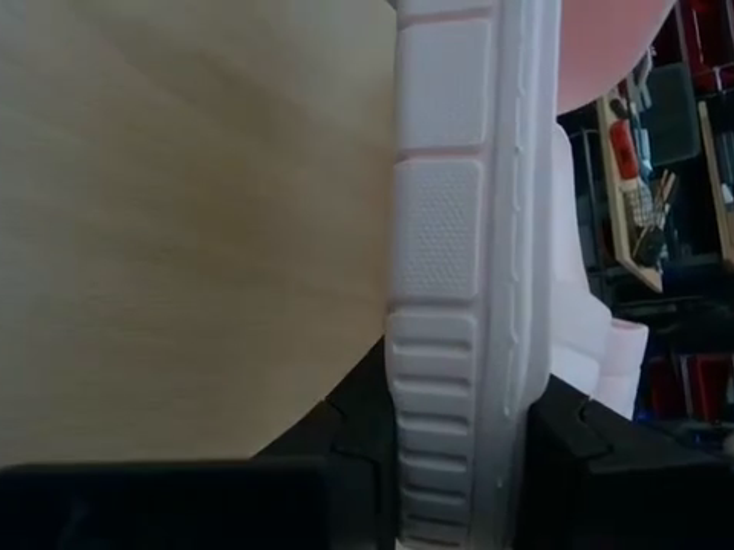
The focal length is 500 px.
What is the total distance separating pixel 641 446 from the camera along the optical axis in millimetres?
58

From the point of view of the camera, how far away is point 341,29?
0.208 meters

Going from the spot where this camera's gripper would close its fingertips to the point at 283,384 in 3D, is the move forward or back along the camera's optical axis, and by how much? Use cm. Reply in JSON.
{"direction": "forward", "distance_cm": 4.9}

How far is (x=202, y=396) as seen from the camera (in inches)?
5.30

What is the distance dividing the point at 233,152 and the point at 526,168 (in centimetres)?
10.6

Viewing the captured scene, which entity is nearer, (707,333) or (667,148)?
(667,148)

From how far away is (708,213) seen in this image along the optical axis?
3.160 meters

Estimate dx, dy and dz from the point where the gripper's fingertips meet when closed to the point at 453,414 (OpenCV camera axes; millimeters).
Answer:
(-3, 1, -34)

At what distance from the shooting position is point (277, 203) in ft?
0.546

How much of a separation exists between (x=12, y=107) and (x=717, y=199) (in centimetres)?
387.0

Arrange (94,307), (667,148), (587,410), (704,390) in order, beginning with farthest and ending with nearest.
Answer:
(704,390) → (667,148) → (94,307) → (587,410)

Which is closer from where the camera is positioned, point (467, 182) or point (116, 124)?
point (467, 182)

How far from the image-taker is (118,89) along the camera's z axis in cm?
12.8

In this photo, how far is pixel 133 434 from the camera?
0.119 m

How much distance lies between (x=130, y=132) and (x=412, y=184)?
3.46 inches

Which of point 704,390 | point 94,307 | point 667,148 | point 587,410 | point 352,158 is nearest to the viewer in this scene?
point 587,410

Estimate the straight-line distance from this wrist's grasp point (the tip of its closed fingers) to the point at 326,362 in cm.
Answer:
7.3

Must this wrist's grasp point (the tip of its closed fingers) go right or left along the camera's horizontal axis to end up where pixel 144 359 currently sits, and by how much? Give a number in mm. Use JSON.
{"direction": "left", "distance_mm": 71}

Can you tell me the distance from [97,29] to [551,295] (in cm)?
12.5

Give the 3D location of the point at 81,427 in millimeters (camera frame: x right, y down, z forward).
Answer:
(-62, 33, 111)

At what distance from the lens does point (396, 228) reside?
78 mm

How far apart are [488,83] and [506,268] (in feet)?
0.093

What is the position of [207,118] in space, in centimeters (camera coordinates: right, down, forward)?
(-4.7, -4.6, 14.9)

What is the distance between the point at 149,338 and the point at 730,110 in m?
4.105

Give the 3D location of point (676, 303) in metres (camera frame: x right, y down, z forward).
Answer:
(2.105, 0.191, 3.222)

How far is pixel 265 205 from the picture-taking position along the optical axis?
0.162 metres

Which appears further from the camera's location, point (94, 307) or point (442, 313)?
point (94, 307)
